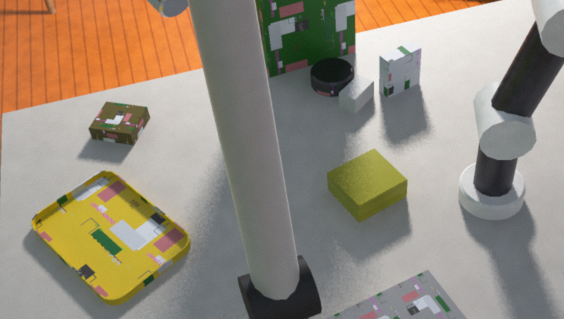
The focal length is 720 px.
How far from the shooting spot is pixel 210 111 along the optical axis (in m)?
1.39

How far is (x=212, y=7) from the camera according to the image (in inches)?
24.42

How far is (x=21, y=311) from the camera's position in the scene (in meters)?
1.11

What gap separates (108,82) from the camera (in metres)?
2.54

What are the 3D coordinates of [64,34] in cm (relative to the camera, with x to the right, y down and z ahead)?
(-82.7, -47.5, 276.4)

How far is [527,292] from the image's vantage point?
3.451 ft

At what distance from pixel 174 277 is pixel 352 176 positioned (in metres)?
0.33

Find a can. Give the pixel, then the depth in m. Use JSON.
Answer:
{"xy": [331, 76], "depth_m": 1.378}

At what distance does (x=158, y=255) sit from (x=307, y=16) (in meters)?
0.54

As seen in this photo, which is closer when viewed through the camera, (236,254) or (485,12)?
(236,254)

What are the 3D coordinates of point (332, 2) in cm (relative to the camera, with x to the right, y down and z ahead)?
(9.6, -29.9, 137.4)

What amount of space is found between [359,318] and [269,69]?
0.59 meters

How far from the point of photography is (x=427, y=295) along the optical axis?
1033 mm

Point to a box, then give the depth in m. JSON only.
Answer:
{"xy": [399, 69], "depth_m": 1.338}

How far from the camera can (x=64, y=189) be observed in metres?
1.28

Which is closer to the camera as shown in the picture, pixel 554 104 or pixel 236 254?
pixel 236 254

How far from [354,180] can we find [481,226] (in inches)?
8.35

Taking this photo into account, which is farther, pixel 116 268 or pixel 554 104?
pixel 554 104

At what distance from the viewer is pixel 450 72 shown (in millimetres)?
1410

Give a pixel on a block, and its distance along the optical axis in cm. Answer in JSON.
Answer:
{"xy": [356, 94], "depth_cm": 133.3}
